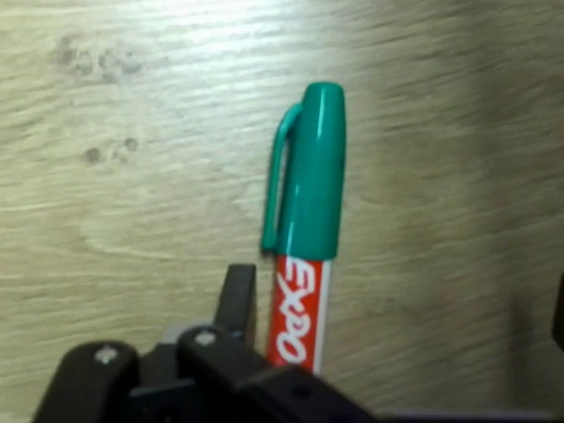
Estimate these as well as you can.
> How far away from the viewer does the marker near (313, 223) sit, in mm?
about 167 mm
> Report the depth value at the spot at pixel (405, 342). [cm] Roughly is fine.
about 19 cm
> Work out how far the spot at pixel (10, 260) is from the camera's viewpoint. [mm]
about 174 mm
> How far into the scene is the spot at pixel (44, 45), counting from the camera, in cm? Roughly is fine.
about 17 cm
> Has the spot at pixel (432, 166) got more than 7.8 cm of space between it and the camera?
yes
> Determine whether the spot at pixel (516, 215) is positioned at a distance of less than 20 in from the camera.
yes
